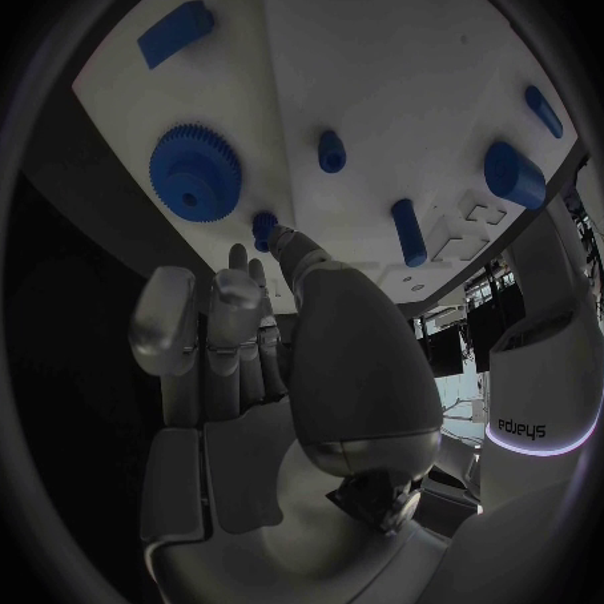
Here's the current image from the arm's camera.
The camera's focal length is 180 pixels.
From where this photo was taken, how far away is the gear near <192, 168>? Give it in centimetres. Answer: 7.4 centimetres
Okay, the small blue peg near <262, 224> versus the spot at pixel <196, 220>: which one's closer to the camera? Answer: the spot at pixel <196, 220>
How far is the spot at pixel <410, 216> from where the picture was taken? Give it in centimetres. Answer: 10.4 centimetres
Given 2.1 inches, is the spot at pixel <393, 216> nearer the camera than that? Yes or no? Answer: no
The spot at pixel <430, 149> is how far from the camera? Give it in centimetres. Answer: 7.2 centimetres
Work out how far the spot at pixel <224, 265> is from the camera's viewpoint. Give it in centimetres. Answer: 19.7 centimetres
